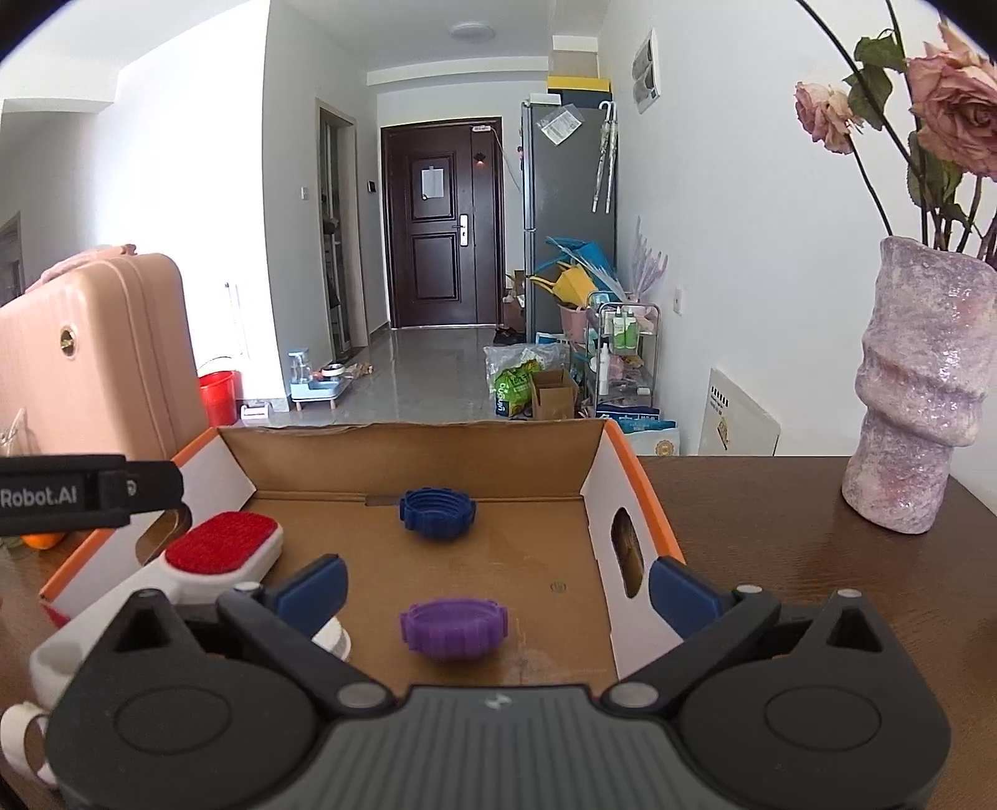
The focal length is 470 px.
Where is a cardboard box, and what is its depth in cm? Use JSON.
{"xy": [555, 392], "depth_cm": 206.0}
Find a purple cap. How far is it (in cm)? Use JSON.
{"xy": [444, 628], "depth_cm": 22.0}
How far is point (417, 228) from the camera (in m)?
4.13
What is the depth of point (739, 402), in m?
1.07
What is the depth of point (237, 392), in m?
2.60
